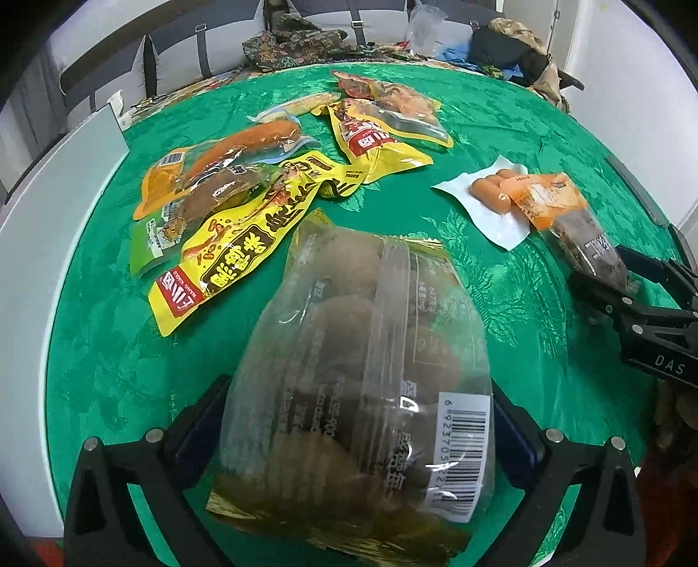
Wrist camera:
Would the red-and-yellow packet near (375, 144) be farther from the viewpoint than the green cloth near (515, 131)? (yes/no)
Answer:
no
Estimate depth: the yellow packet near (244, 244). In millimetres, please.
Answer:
134 mm
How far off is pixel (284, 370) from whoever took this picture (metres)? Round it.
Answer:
0.07 m
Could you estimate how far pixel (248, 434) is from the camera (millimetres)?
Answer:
61 mm
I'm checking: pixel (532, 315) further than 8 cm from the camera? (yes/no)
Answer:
yes
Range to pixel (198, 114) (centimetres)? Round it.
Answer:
29 cm
